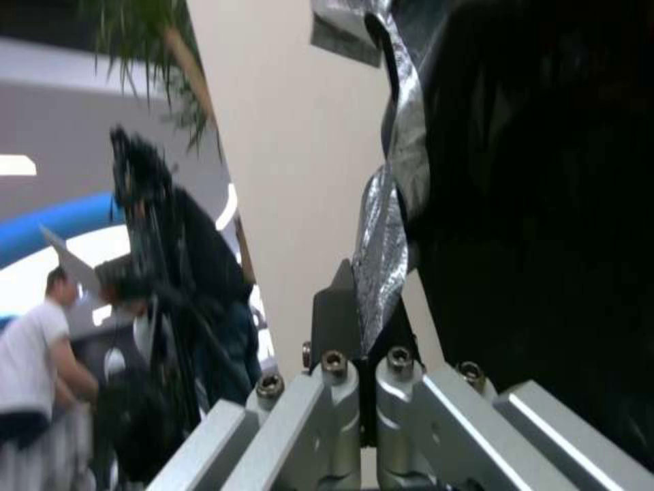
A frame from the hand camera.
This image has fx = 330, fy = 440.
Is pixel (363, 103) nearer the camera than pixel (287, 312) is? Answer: Yes
